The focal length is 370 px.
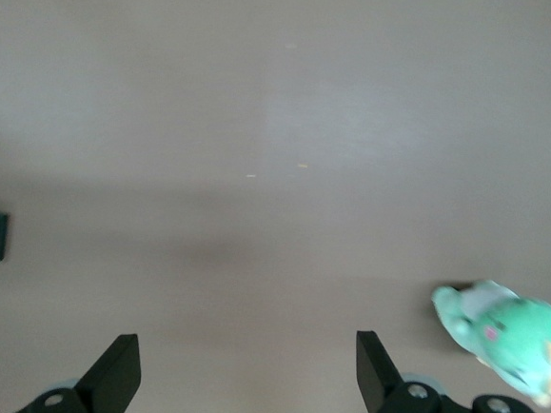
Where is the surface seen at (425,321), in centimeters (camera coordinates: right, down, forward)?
(24.5, 18.7, 60.1)

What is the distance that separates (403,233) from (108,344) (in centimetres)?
52.4

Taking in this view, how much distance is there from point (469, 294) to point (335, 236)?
21.4 centimetres

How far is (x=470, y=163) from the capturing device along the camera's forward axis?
1.847 ft

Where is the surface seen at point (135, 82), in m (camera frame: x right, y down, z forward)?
(-0.214, -0.190, 0.557)

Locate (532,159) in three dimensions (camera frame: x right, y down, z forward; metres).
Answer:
(0.392, -0.072, 0.560)

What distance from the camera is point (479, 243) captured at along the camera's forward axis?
22.85 inches

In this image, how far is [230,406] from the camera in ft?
2.074

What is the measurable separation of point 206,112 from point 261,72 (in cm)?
10.2

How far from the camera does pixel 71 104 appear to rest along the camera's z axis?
56.4 centimetres

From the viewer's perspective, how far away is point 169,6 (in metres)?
0.539

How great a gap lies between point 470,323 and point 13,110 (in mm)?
747

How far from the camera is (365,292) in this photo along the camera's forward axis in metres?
0.597

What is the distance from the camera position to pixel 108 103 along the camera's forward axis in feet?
1.845

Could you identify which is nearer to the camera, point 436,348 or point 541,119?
point 541,119

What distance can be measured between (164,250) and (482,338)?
18.49 inches

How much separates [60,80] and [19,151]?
13.3 centimetres

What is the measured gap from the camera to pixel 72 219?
0.591 metres

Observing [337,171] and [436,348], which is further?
[436,348]

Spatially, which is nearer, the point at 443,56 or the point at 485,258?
the point at 443,56

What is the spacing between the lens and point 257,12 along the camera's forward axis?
1.766 ft
